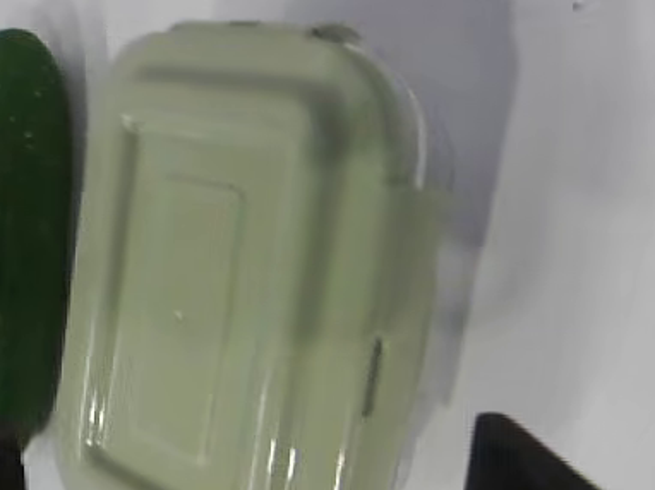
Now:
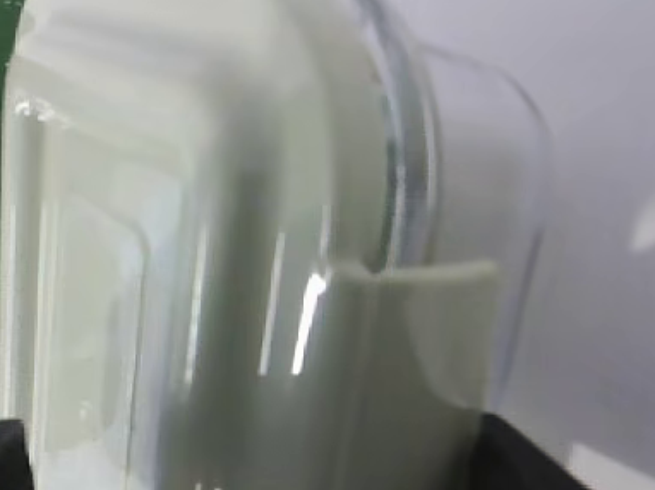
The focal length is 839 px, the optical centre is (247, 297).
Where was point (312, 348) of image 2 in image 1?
[377, 227]
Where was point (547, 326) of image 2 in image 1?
[453, 249]
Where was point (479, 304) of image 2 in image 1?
[446, 205]
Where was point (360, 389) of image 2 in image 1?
[400, 243]
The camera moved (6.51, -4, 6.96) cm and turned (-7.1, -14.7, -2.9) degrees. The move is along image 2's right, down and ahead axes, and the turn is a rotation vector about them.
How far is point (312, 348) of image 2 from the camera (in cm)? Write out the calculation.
Match in image 1: (377, 227)
Lens distortion: small
Corrected for the turn = (377, 227) rotated by (7.1, 14.7, 2.9) degrees = (624, 123)
Parallax in x = 624 - 312 = 312 px
Pixels from centre = 624 - 247 = 377 px
Depth = (focal length · move right - pixels from centre · move ahead) / parallax = (839 · 6.51 - 377 · 6.96) / 312 = (5461.89 - 2623.92) / 312 = 2837.97 / 312 = 9.1 cm
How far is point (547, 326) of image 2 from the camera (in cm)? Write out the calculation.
Match in image 1: (453, 249)
Lens distortion: small
Corrected for the turn = (453, 249) rotated by (7.1, 14.7, 2.9) degrees = (713, 150)
Parallax in y = 150 - 326 = -176 px
Pixels from centre = 150 - 297 = -147 px
Depth = (focal length · move down - pixels from centre · move ahead) / parallax = (839 · (-4) - (-147) · 6.96) / (-176) = (-3356 - (-1023.12)) / (-176) = -2332.88 / (-176) = 13.3 cm
